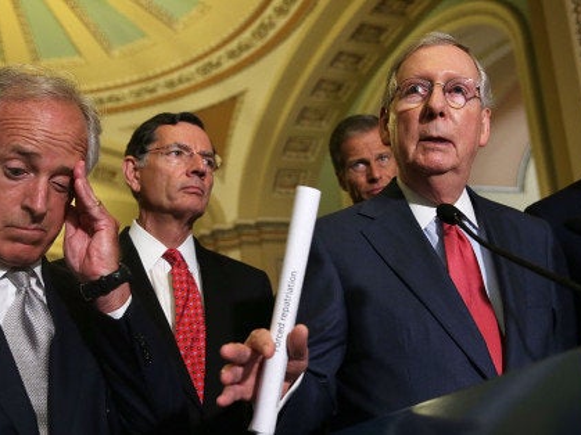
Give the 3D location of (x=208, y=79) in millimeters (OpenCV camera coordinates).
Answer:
(-918, -1547, 8894)

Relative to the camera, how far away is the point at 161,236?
7.58ft

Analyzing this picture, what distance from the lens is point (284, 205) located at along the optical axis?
9.27m

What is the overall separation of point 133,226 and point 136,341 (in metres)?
1.02

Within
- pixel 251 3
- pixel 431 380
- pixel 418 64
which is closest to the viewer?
pixel 431 380

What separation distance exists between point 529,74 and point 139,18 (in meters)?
4.74

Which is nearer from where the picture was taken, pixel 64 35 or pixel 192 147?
pixel 192 147

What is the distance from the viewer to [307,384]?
1280 mm

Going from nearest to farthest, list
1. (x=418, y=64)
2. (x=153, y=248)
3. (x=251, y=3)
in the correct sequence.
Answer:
1. (x=418, y=64)
2. (x=153, y=248)
3. (x=251, y=3)

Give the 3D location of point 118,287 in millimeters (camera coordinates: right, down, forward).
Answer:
(-296, 120, 1362)

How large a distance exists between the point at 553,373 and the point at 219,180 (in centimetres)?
871

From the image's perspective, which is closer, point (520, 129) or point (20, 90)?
point (20, 90)

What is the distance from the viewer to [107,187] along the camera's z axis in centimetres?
1015

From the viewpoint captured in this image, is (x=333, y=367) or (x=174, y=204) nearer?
(x=333, y=367)

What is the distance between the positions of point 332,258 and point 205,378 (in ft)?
1.92

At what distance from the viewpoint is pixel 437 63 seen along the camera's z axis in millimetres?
1634

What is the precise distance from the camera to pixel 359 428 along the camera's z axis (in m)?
0.85

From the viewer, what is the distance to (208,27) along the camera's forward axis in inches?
331

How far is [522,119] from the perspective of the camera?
27.2 feet

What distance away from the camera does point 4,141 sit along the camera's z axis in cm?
145

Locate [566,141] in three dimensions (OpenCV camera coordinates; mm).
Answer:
(1519, -416, 4398)

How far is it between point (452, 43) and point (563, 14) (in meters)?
3.00

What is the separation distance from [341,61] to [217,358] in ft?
20.9
